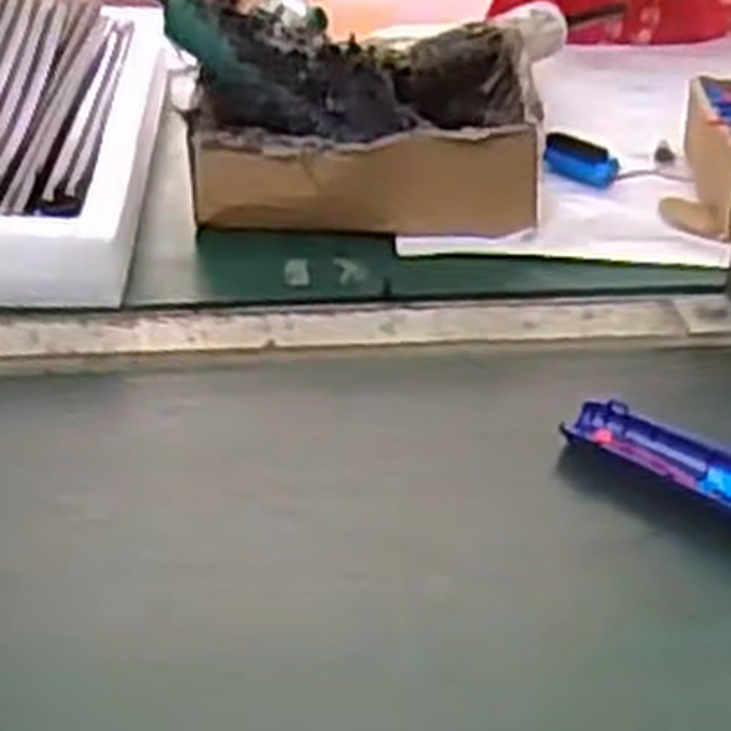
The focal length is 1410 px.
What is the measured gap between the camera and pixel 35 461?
0.66m

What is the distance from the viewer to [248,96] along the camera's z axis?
864 millimetres

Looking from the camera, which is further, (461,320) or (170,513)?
(461,320)

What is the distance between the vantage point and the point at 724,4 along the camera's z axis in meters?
1.25

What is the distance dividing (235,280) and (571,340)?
192mm

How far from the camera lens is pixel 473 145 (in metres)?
0.82

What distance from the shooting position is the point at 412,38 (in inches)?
37.55

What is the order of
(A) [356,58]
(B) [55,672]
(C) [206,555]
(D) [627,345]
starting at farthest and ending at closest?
(A) [356,58]
(D) [627,345]
(C) [206,555]
(B) [55,672]

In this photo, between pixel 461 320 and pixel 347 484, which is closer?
pixel 347 484

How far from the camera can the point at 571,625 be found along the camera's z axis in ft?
1.96

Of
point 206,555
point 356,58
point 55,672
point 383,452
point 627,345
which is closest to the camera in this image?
point 55,672

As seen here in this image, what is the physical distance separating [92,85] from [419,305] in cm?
27.8

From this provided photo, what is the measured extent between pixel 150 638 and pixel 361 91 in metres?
0.42

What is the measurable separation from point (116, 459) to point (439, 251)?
265 millimetres

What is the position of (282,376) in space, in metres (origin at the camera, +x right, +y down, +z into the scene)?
(-0.042, 0.006, 0.721)

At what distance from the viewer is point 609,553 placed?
2.088 ft

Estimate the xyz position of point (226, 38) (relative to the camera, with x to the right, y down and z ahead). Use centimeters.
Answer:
(-8.3, -19.6, 86.2)

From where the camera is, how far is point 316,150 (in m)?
0.81

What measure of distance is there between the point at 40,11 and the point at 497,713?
65.3 cm

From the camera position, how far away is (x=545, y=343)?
0.77 m

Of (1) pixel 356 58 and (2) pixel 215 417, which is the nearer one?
(2) pixel 215 417

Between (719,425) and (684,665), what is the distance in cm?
20.5

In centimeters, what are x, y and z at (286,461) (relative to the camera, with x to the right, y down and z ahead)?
(-3.7, 4.4, 65.2)
